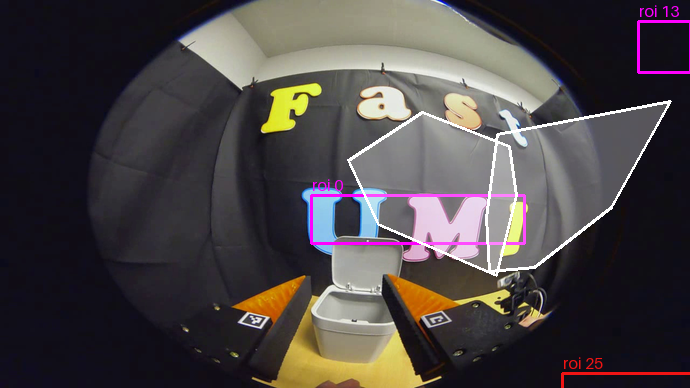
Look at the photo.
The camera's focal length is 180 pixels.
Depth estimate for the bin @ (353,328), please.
From the lens, the bin @ (353,328) is about 10.5 inches away.
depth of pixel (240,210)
Along the camera's viewing axis, pixel (240,210) is 28.0 inches out.
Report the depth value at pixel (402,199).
From where the picture was taken, pixel (402,199) is about 24.9 inches away.
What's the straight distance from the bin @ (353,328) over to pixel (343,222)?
The straight-line distance between the bin @ (353,328) and pixel (343,222) is 18.0 inches.
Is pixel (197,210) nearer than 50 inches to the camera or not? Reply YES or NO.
YES.
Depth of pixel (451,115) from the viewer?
The z-distance from the camera to pixel (451,115) is 23.5 inches.
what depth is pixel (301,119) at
Pixel (301,119) sits 28.1 inches from the camera.
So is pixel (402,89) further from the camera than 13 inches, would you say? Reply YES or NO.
YES.
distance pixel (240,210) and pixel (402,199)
Between pixel (240,210) and pixel (402,199), the distance is 28.6 inches.
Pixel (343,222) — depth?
Seen from the camera, pixel (343,222) lies at a depth of 26.6 inches.
